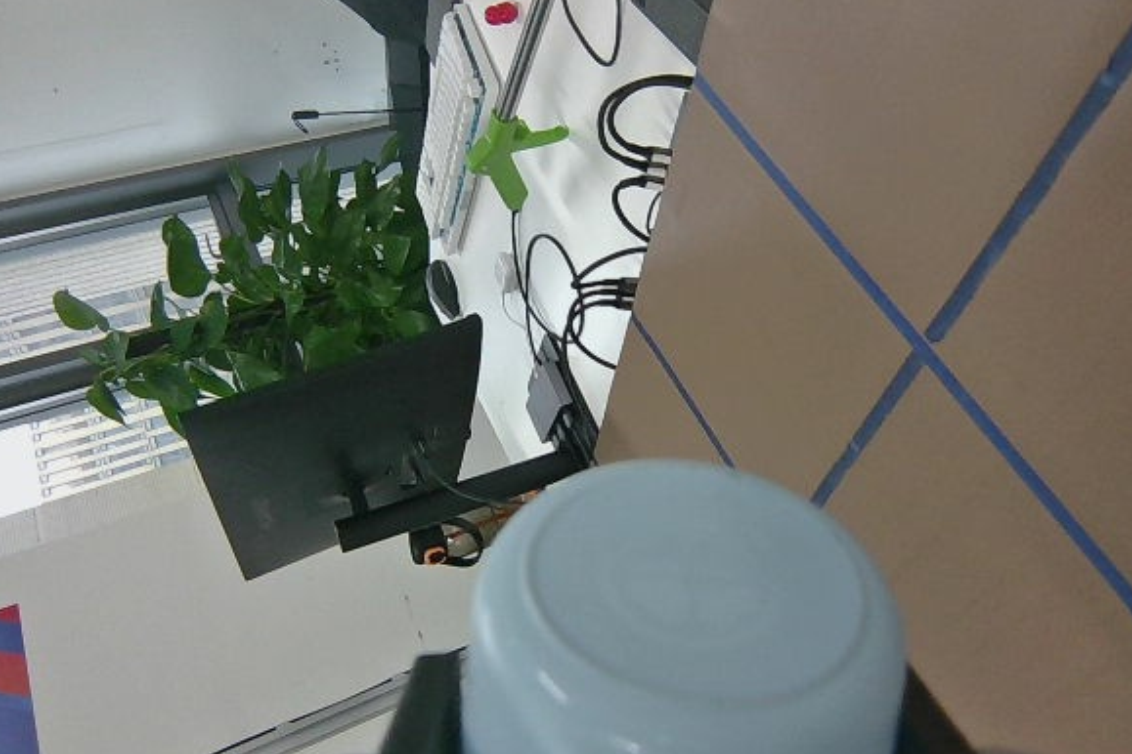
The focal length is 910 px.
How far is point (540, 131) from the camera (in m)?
0.95
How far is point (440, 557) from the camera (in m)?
1.35
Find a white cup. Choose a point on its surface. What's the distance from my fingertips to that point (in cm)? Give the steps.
Where the fingertips would meet: pixel (655, 692), depth ≈ 16.0 cm
White cup: pixel (687, 663), depth ≈ 11.0 cm
Forward = object depth − fingertip depth = 11.0 − 16.0 = -5.0 cm
Right of the fingertips ≈ 0.0 cm
Down from the fingertips ≈ -2.2 cm
Total distance = √(forward² + right² + down²) = √((-5.0)² + 0.0² + (-2.2)²) = 5.5 cm
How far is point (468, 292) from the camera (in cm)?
149.0
